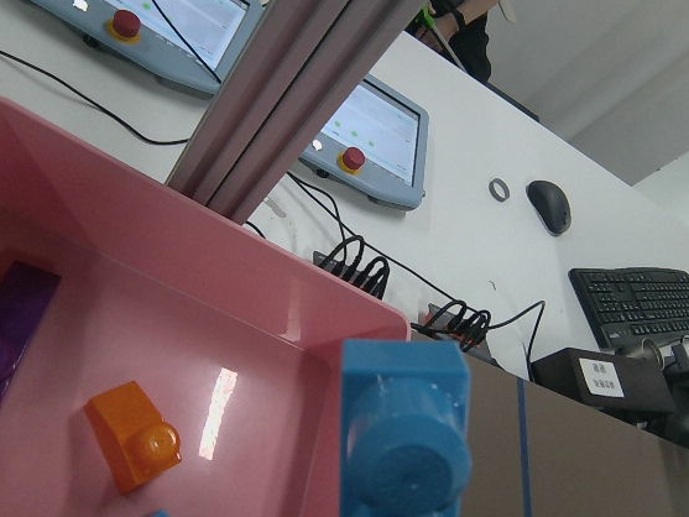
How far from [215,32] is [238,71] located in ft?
1.569

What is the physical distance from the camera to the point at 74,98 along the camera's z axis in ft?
2.062

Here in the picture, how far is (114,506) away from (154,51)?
0.509 meters

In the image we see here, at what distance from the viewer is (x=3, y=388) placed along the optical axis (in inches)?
13.13

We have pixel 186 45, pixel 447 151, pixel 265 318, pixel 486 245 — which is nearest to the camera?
pixel 265 318

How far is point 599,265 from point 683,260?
380mm

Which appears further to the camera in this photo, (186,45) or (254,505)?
(186,45)

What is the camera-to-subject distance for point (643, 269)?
3.757 ft

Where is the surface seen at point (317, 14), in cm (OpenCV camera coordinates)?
(-1.4, -12.3, 29.0)

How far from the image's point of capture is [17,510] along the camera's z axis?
341 millimetres

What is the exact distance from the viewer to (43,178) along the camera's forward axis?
0.390m

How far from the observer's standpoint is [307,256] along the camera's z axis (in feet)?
2.296

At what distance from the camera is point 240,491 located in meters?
0.417

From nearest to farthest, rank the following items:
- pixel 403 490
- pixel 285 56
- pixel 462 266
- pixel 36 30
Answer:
pixel 403 490 → pixel 285 56 → pixel 36 30 → pixel 462 266

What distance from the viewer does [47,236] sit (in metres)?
0.425

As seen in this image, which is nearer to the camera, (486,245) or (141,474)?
(141,474)

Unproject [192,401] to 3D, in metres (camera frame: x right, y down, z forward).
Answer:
(-0.112, 0.106, 0.427)

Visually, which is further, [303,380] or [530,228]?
[530,228]

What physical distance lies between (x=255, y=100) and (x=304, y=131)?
0.035 meters

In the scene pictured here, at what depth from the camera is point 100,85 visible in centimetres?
65.4

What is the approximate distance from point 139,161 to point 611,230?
95.1 centimetres

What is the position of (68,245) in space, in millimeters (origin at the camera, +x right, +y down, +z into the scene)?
(-204, -10, 431)
